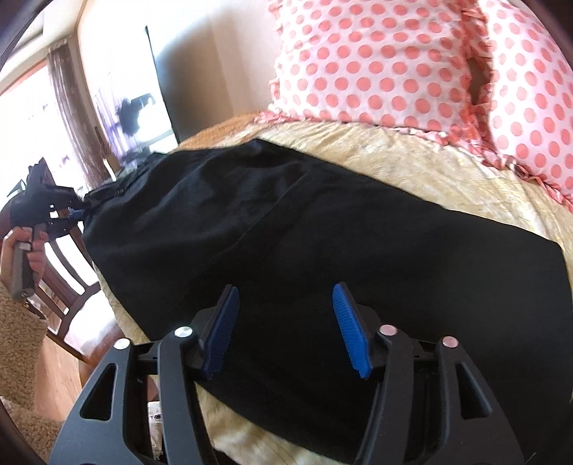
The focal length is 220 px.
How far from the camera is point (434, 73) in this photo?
0.794 feet

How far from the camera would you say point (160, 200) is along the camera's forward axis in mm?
246

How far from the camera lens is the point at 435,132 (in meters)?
0.289

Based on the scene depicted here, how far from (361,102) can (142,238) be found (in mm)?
412

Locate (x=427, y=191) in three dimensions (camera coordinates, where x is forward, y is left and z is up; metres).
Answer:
(0.205, -0.154, 0.045)

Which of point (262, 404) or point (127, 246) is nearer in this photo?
point (262, 404)

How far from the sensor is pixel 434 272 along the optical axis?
126 millimetres

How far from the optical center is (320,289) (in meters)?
0.139

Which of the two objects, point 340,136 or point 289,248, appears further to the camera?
point 340,136

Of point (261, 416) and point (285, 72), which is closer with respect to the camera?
point (261, 416)

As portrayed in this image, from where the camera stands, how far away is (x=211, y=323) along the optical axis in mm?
79

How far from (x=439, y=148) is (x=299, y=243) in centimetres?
30.0

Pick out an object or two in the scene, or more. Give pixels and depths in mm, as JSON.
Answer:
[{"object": "polka-dot pillows", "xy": [376, 60], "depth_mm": 286}, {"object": "bed", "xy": [411, 167], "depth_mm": 243}]

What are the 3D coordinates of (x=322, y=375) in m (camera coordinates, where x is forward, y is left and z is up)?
(0.101, -0.020, -0.077)

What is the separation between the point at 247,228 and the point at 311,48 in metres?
0.416

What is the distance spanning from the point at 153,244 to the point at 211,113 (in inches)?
31.22

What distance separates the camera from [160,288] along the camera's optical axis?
0.153 metres

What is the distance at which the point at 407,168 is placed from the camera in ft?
0.797
